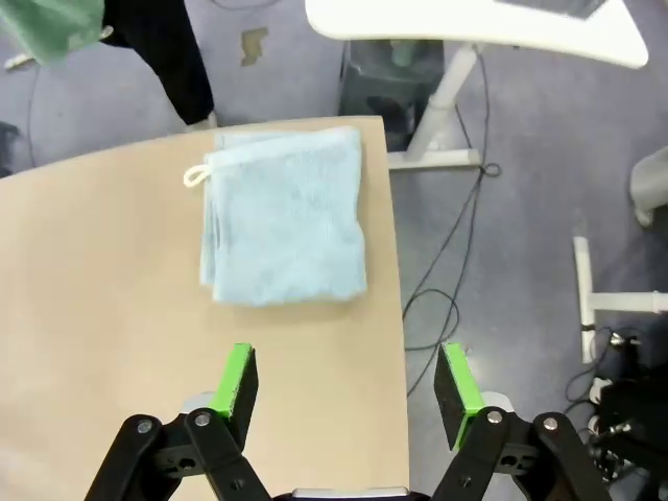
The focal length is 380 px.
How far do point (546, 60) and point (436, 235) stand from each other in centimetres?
102.3

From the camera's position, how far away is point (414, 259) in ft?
4.25

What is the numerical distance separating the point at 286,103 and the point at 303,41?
1.028ft

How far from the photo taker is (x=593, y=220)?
4.278 ft

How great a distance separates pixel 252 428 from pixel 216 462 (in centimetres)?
34.1

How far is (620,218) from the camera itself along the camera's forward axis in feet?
4.28

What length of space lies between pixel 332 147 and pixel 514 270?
1129mm

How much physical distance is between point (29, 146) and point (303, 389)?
1907mm

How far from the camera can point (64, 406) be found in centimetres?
38.7

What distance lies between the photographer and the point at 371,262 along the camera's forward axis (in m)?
0.40

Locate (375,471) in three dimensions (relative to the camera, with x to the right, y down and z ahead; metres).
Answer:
(0.045, 0.239, 0.380)

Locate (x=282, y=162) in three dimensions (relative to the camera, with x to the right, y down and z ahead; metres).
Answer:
(-0.056, -0.102, 0.390)

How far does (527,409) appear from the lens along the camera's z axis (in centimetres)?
124.0

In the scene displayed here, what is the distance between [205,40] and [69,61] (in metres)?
0.81

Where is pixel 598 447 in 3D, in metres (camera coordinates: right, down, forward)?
(1.072, 0.766, 1.136)

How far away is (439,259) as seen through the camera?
1.30 m

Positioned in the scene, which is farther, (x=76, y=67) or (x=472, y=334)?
(x=76, y=67)

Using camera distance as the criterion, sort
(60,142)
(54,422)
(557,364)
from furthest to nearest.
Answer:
(60,142), (557,364), (54,422)

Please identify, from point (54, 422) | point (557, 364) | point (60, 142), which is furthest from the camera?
point (60, 142)

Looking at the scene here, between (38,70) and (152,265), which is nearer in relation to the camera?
(152,265)

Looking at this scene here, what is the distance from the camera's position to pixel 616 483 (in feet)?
3.94

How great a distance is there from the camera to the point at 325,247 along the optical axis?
0.38 m
